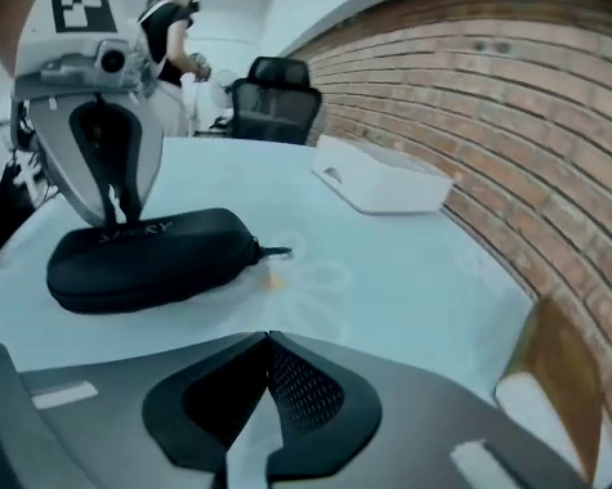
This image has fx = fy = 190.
- How far is the pale blue tablecloth at x=414, y=285 to the surface at x=427, y=317, in centimetres?
- A string stretched from the pale blue tablecloth at x=414, y=285 to the surface at x=427, y=317 would measure 4.1 cm.
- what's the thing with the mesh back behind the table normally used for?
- sitting on
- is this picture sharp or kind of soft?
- it's kind of soft and grainy, with blurry details in the background.
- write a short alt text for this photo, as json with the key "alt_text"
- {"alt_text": "wide-angle view from a gripper of a table with a black zippered case and a white box, beside a brick wall"}
- At what distance from the camera does the pale blue tablecloth at x=414, y=285 appear, in centimetres?
- Relative to the camera, the pale blue tablecloth at x=414, y=285 sits at a depth of 20.7 cm.
